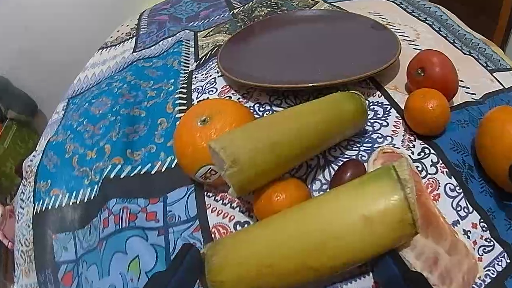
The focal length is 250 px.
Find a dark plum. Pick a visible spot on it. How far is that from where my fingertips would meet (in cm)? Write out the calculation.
Where the fingertips would meet: pixel (289, 243), depth ≈ 13.1 cm
Dark plum: pixel (348, 170), depth ≈ 14.3 cm
Forward = object depth - fingertip depth = 14.3 - 13.1 = 1.2 cm
Right of the fingertips ≈ 3.6 cm
Down from the fingertips ≈ -4.0 cm
Straight-line distance = √(forward² + right² + down²) = √(1.2² + 3.6² + (-4.0)²) = 5.5 cm
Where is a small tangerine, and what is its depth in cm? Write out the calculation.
Position in the image: (282, 197)
Edge pixels: (252, 207), (305, 184)
Size in the image = √((305 - 252)² + (207 - 184)²) = 58 px
True size ≈ 3.2 cm
Distance = focal length × true size / size in the image = 250 × 3.2 / 58 = 13.8 cm
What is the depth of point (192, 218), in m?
0.156
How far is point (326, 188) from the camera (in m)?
0.154
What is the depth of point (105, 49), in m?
0.333
